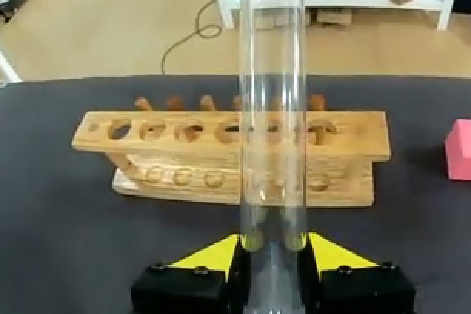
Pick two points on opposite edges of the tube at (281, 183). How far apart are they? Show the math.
Real size ≈ 2.0 cm
Edge pixels: (242, 183), (305, 183)
Size in pixels = 305 - 242 = 63 px
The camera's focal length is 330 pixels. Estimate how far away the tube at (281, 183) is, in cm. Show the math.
Distance from the camera = focal length * real size / size in pixels = 330 * 2.0 / 63 = 10.5 cm
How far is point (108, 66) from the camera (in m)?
1.679
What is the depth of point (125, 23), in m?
1.920
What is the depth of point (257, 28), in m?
0.103
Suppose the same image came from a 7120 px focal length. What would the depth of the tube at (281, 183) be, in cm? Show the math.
Distance from the camera = focal length * real size / size in pixels = 7120 * 2.0 / 63 = 226.0 cm
